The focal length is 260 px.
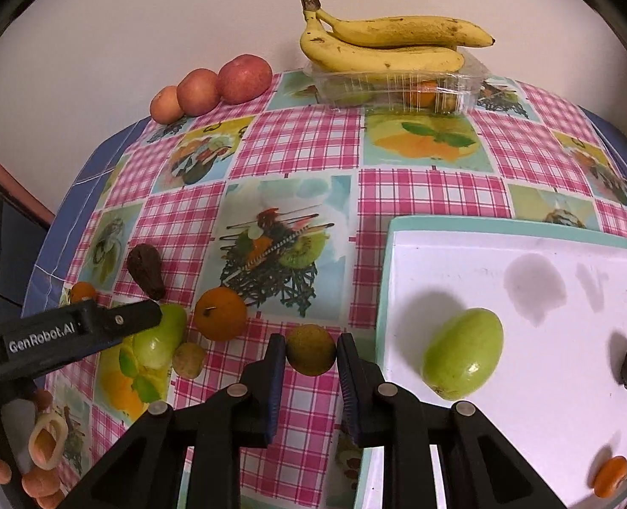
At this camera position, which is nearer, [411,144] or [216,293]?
[216,293]

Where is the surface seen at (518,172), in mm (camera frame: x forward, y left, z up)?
(167, -178, 76)

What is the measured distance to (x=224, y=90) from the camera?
29.5cm

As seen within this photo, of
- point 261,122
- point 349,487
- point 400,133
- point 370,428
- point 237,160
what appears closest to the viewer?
point 370,428

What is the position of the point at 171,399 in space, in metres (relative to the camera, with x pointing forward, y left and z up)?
(0.155, 0.109, -0.109)

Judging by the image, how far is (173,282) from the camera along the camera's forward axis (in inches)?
7.99

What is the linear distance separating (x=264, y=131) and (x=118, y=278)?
227mm

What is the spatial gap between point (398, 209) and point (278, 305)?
0.357 feet

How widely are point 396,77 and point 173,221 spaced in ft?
0.84

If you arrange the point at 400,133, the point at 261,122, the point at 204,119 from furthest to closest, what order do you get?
the point at 204,119 → the point at 261,122 → the point at 400,133

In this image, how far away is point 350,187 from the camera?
7.78 inches

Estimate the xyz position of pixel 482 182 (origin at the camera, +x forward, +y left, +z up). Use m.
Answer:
(0.170, -0.134, 0.059)

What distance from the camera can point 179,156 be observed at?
0.28 m

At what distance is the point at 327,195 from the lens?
0.657 feet

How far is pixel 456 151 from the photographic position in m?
0.19

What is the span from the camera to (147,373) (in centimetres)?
16.9

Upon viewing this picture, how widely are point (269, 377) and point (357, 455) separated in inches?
3.68

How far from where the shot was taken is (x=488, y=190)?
166 mm

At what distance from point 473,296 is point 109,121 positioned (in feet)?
2.50

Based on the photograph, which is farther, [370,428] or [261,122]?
[261,122]

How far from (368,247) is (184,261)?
15.6 cm

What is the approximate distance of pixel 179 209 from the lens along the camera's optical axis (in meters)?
0.24

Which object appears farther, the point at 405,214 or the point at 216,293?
the point at 405,214
